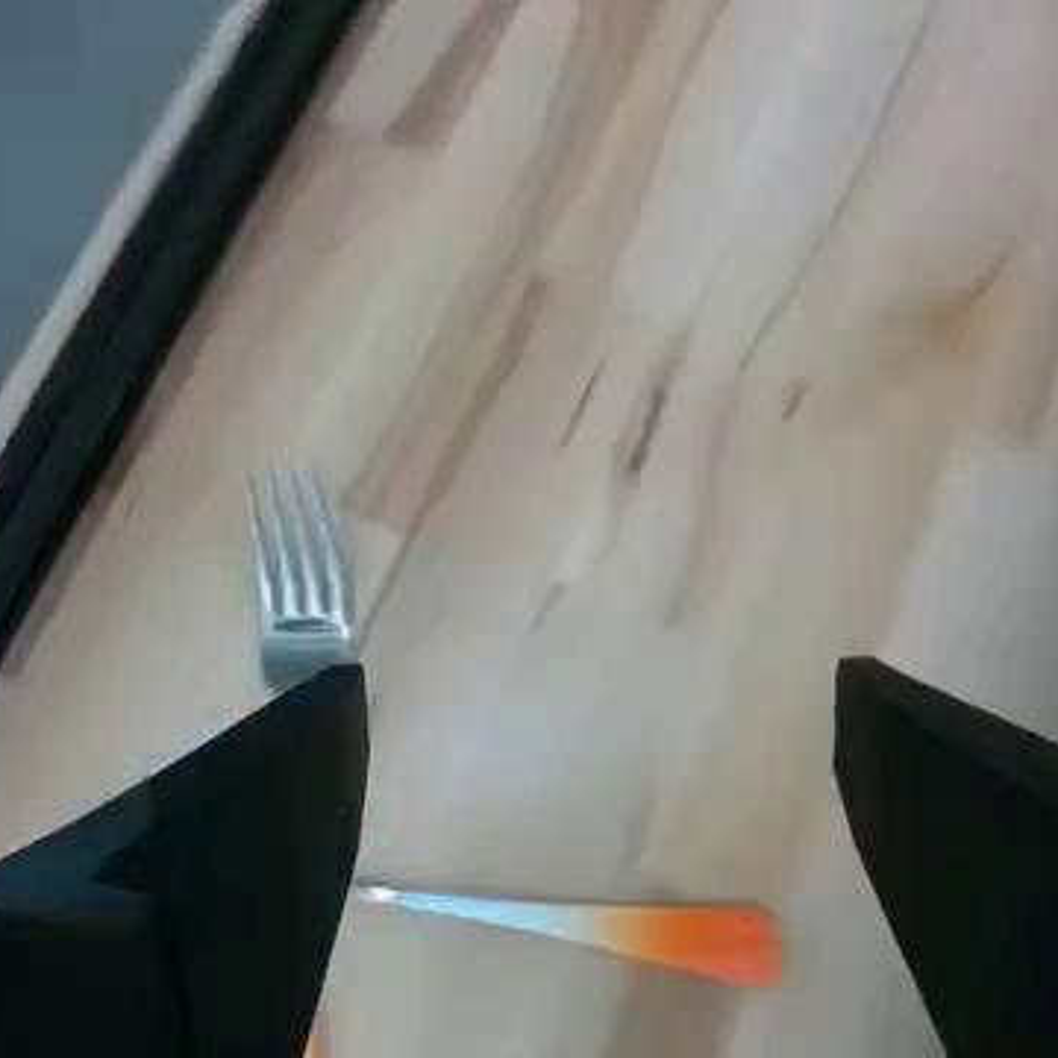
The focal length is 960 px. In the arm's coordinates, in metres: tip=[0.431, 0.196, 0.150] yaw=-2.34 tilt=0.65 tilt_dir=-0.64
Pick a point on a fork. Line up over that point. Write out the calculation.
Fork: at (307, 577)
Where the gripper would land: (605, 776)
Error right in the image ≈ -0.083 m
Error up in the image ≈ 0.056 m
Image right, in the arm's axes = (cos(yaw), sin(yaw)) = (cos(-2.34), sin(-2.34)) = (-0.696, -0.718)
Image up, in the arm's axes = (-sin(yaw), cos(yaw)) = (0.718, -0.696)
Move = error right · image right + error up · image up = -0.083 · (-0.696, -0.718) + 0.056 · (0.718, -0.696) = (0.098, 0.021) m
Target = tip + move = (0.431, 0.196) + (0.098, 0.021) = (0.529, 0.217) m
Length of the move = √(0.098² + 0.021²) = 0.100 m
Already lined up (within 0.02 m)? 0.100 ≥ 0.02, so no
